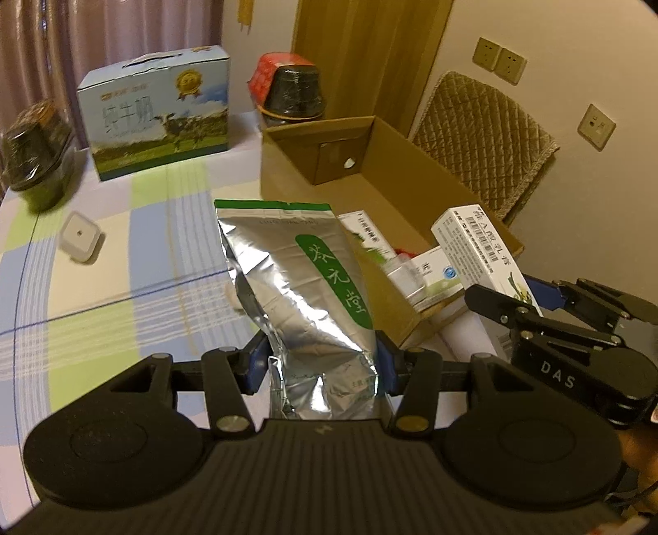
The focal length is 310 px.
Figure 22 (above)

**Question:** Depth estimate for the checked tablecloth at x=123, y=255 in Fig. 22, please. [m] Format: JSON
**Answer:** {"result_m": 0.383}

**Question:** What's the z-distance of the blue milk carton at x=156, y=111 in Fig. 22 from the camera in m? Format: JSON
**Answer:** {"result_m": 0.429}

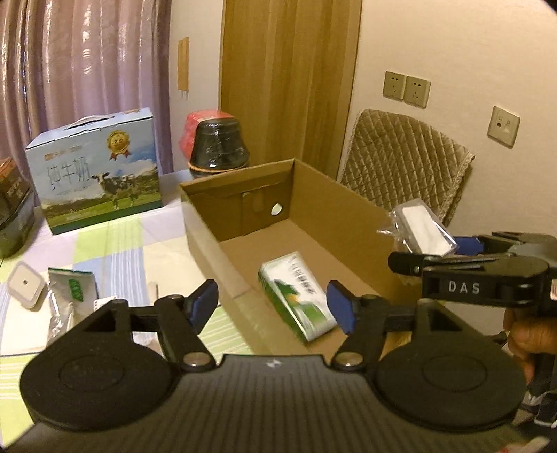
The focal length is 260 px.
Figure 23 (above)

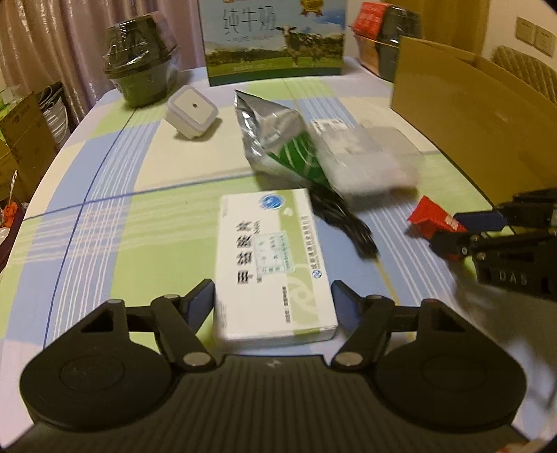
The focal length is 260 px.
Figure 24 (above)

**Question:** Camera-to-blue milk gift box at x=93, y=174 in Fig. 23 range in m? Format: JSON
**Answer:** {"result_m": 0.405}

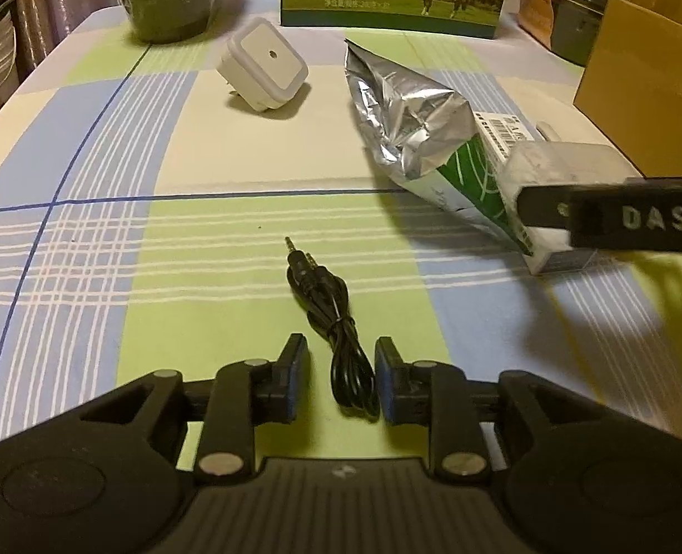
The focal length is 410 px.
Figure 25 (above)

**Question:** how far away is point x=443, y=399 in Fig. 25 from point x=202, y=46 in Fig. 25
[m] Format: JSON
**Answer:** {"result_m": 0.413}

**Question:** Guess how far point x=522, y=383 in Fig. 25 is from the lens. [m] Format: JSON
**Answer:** {"result_m": 0.092}

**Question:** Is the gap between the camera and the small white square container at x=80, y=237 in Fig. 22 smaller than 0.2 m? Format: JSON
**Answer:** {"result": false}

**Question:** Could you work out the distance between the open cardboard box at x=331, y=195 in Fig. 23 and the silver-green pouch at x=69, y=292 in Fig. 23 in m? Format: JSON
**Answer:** {"result_m": 0.420}

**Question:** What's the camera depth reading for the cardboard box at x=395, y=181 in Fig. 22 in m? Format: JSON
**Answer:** {"result_m": 0.516}

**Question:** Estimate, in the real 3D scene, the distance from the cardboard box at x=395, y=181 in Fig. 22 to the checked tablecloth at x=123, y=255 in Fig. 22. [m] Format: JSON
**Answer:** {"result_m": 0.459}

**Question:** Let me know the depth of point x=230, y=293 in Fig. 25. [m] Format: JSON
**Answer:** {"result_m": 0.191}

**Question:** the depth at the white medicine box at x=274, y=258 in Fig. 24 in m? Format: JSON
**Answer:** {"result_m": 0.159}

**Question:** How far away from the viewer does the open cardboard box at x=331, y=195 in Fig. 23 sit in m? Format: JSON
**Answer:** {"result_m": 0.404}

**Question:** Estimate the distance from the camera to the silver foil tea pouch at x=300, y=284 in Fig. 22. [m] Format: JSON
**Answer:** {"result_m": 0.133}

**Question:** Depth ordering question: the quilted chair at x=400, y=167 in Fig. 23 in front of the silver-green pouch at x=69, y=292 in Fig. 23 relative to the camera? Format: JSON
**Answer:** {"result": false}

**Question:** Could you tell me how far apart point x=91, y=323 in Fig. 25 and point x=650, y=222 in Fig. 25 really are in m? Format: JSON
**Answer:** {"result_m": 0.229}

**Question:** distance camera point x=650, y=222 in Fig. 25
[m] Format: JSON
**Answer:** {"result_m": 0.101}

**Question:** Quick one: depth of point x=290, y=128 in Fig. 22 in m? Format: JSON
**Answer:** {"result_m": 0.420}

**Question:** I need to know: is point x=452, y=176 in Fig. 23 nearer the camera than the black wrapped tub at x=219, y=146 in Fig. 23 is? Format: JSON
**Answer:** {"result": false}

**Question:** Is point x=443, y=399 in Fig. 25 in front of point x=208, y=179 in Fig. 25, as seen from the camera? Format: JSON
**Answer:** {"result": true}

